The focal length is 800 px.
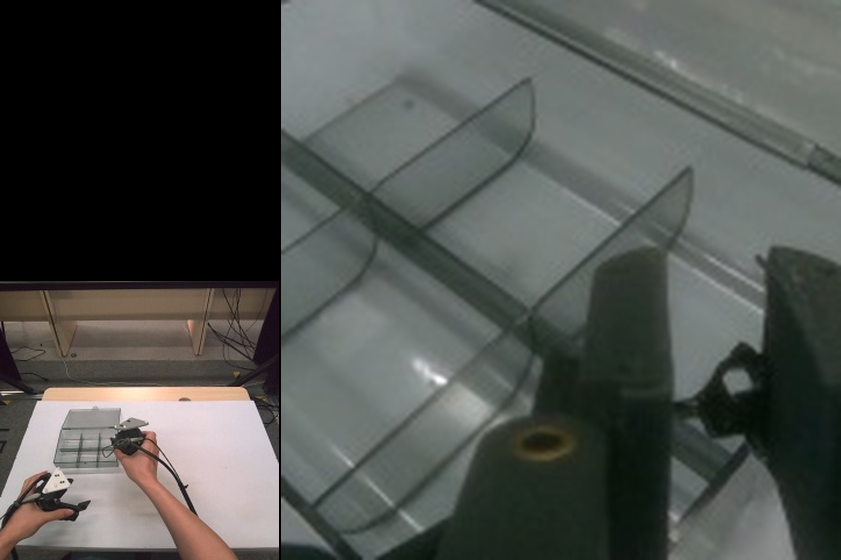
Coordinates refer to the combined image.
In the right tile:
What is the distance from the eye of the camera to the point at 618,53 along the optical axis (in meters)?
0.210

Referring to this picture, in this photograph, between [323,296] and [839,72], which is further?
[839,72]

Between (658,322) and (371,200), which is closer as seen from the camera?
(658,322)

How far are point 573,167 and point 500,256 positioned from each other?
38 millimetres

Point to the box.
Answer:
(323,189)

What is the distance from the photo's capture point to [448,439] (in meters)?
0.192

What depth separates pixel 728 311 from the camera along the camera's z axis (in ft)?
0.678

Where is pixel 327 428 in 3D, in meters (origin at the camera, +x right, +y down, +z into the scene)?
(-0.055, 0.036, 0.199)

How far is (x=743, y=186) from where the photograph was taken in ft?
0.660

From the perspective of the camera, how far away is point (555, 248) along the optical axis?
22.5 centimetres

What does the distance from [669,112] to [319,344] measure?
0.354 feet

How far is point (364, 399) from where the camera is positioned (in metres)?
0.203

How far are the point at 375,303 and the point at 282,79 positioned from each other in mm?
80

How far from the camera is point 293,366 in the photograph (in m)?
0.211

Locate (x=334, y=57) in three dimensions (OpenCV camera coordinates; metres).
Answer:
(-0.070, -0.070, 0.258)

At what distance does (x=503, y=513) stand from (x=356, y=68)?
0.752ft

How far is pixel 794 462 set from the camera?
8.2 cm

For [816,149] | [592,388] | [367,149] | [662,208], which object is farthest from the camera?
[367,149]
